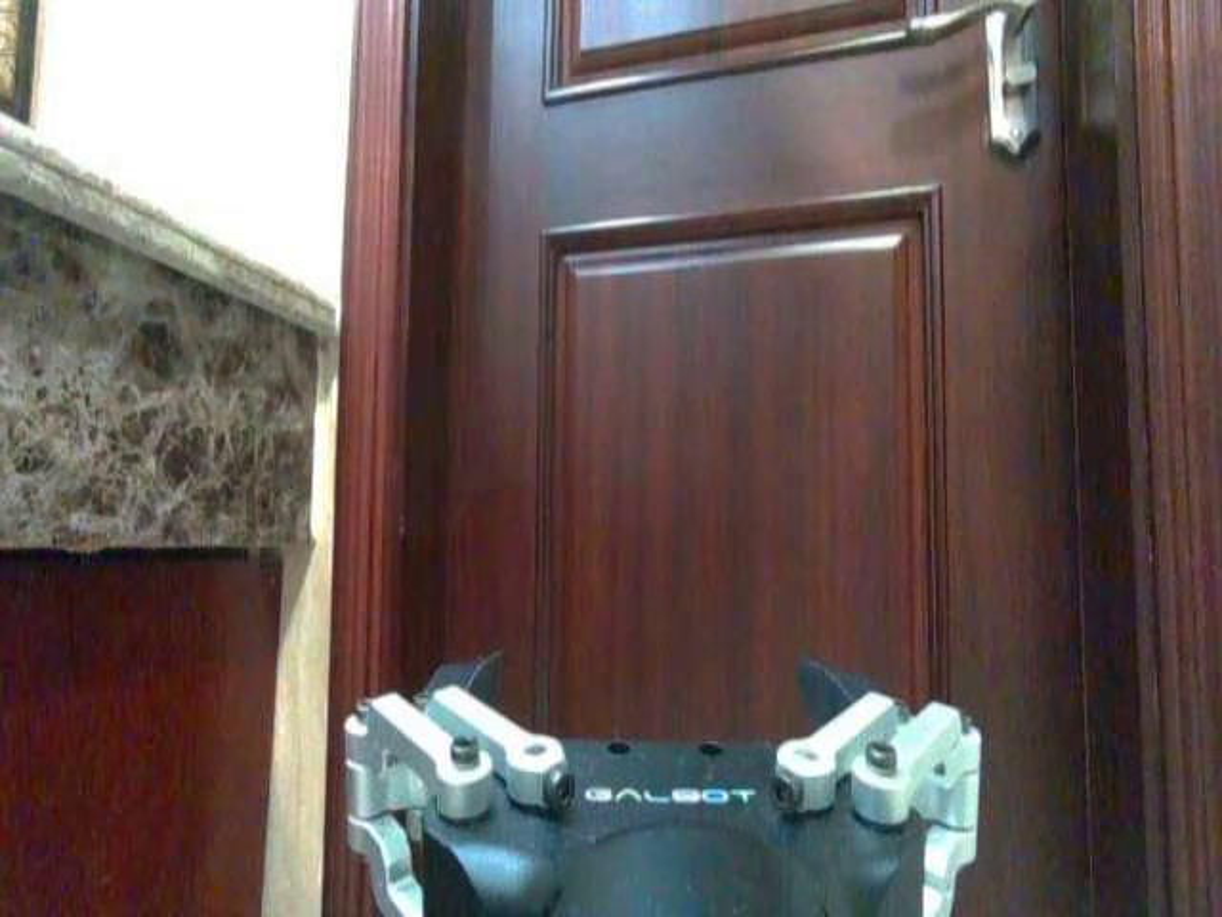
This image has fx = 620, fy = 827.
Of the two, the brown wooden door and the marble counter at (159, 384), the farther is the brown wooden door.
